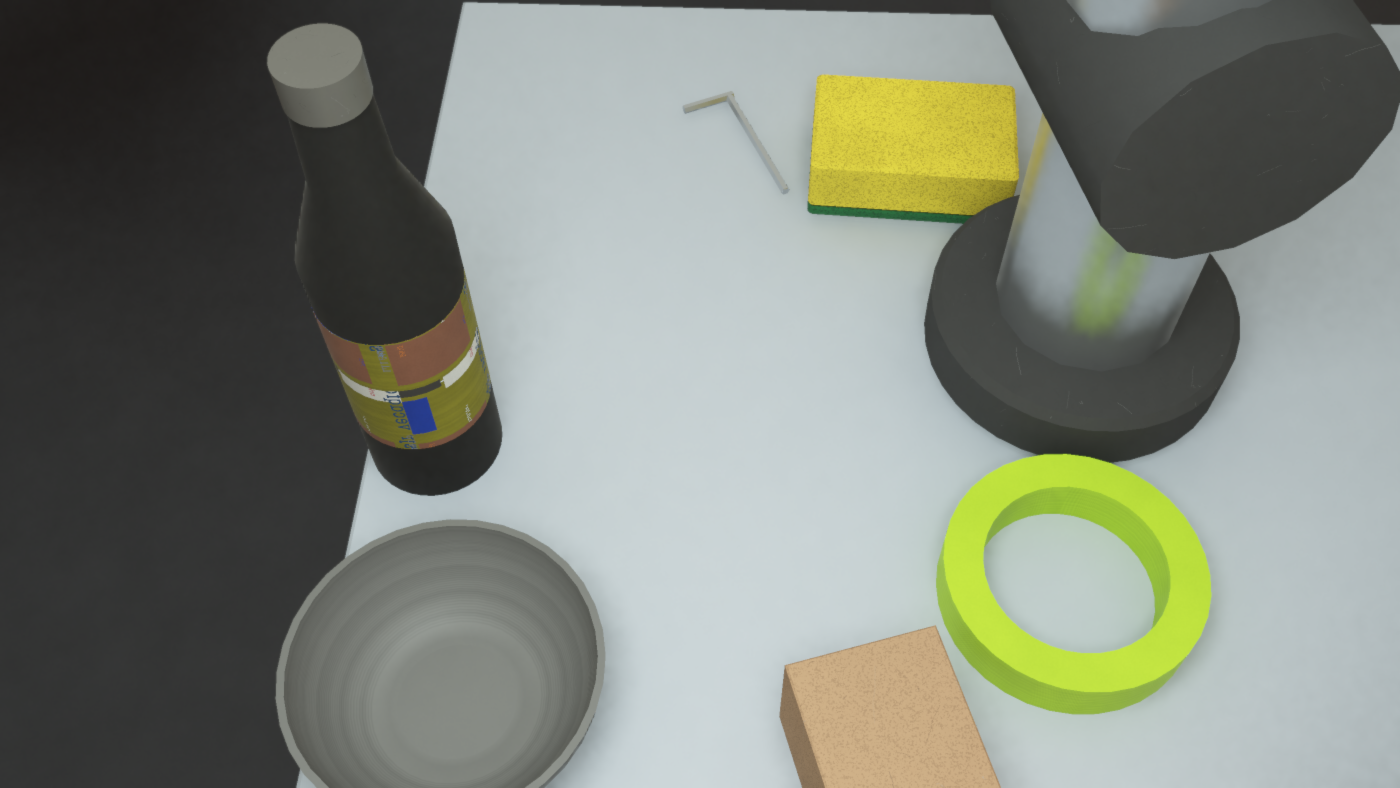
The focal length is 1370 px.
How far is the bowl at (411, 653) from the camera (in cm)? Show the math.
True size ≈ 12.4 cm
Edge pixels: (281, 653), (604, 653)
Size in the image = 604 − 281 = 323 px
Depth = focal length × true size ÷ size in the image = 1370 × 12.4 ÷ 323 = 52.6 cm
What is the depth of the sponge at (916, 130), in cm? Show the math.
True size ≈ 7.3 cm
Edge pixels: (911, 219), (919, 80)
Size in the image = √((919 − 911)² + (219 − 80)²) = 139 px
Depth = focal length × true size ÷ size in the image = 1370 × 7.3 ÷ 139 = 71.9 cm
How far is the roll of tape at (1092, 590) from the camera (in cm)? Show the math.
True size ≈ 10.7 cm
Edge pixels: (944, 541), (1203, 628)
Size in the image = √((1203 − 944)² + (628 − 541)²) = 273 px
Depth = focal length × true size ÷ size in the image = 1370 × 10.7 ÷ 273 = 53.7 cm
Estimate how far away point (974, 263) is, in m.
0.638
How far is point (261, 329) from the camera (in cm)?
155.3
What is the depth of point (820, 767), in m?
0.487
